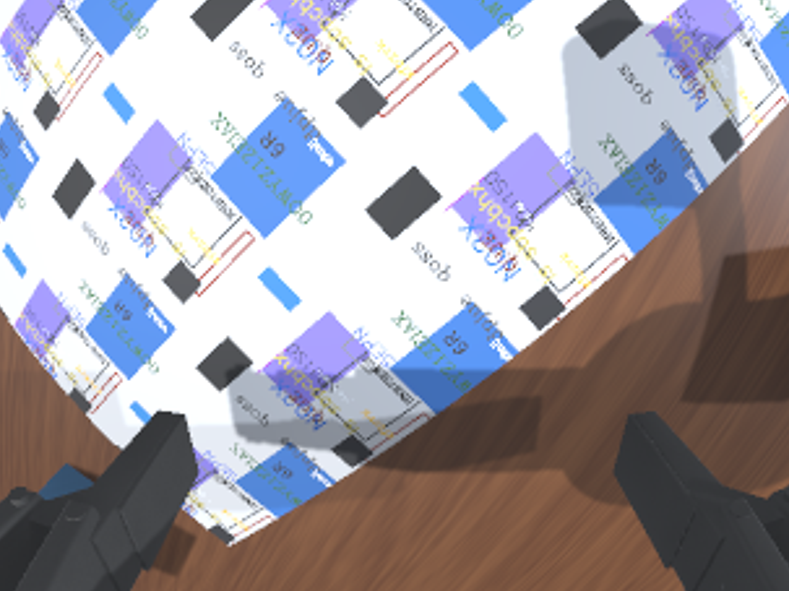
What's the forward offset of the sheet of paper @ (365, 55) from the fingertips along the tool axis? 0.9in
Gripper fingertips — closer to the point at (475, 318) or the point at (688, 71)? the point at (475, 318)
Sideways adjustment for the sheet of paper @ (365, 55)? left by 0.4in
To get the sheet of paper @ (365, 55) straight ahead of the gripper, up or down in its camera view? up
